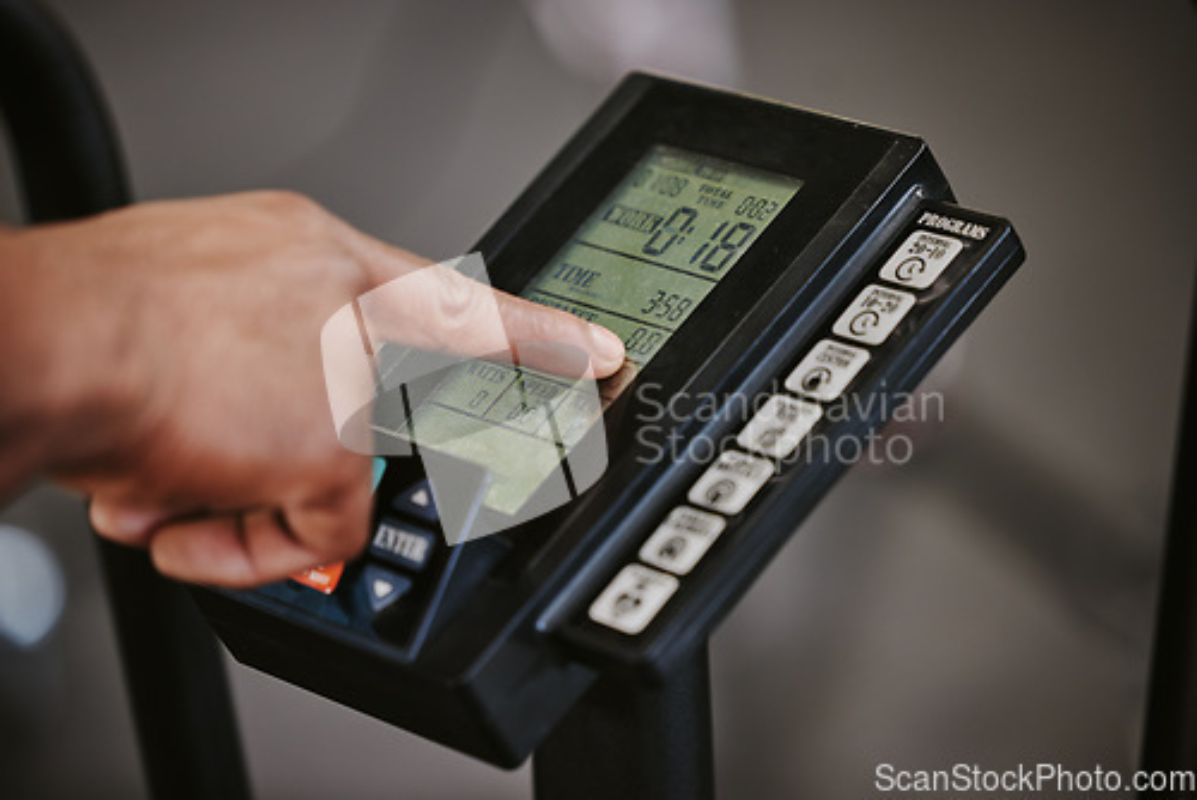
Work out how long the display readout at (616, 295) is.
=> 4.4 inches
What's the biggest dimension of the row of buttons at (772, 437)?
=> 5.2 inches
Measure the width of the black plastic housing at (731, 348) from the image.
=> 4.3 inches
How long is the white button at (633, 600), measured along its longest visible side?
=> 0.9 inches
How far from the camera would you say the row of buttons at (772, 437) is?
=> 22.6 inches
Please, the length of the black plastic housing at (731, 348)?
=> 8.0 inches
